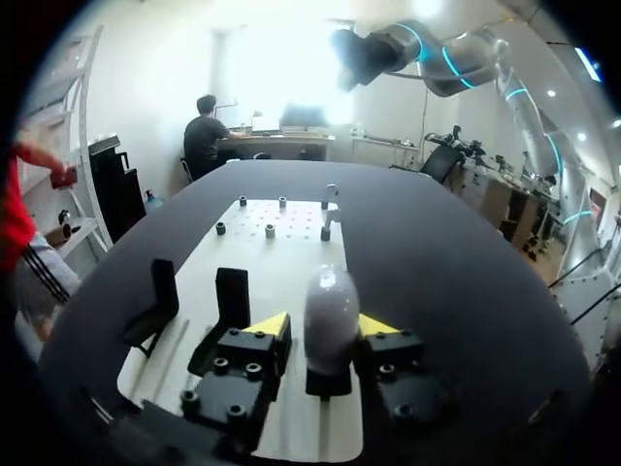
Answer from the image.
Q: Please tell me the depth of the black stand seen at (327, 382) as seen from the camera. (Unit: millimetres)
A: 72mm
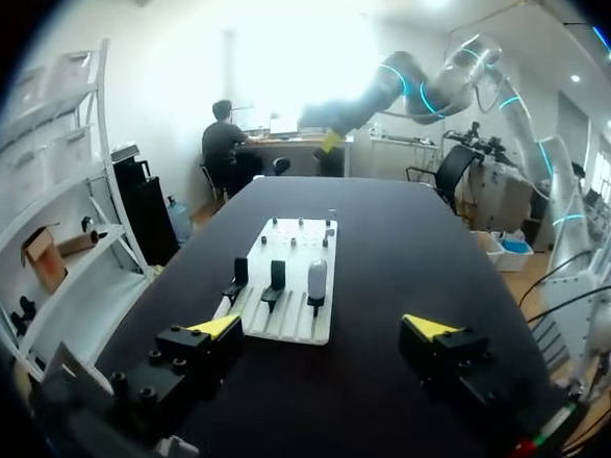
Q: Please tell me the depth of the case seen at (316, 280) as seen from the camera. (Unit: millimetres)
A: 263mm
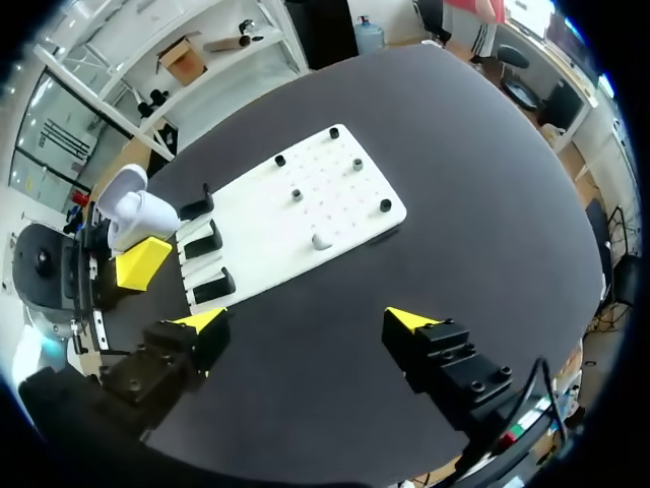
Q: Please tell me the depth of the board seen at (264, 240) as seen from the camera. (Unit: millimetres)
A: 249mm
